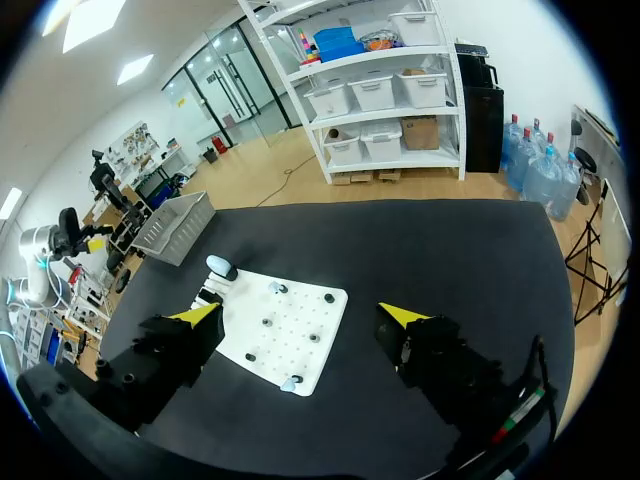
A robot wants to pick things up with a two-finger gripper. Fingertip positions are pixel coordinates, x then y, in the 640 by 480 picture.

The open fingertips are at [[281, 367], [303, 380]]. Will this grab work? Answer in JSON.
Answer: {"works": false, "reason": "slips"}

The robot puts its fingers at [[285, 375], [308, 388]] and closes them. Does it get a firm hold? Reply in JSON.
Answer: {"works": true}

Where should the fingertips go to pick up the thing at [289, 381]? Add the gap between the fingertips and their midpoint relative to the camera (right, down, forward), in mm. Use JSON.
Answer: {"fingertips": [[283, 380], [308, 386]], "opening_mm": 35, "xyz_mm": [-14, 186, 212]}

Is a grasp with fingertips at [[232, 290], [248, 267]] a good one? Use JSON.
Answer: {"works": false, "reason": "misses"}

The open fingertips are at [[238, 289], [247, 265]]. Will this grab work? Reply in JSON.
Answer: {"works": false, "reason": "misses"}

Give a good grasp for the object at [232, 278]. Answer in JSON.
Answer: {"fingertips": [[219, 281], [229, 260]]}

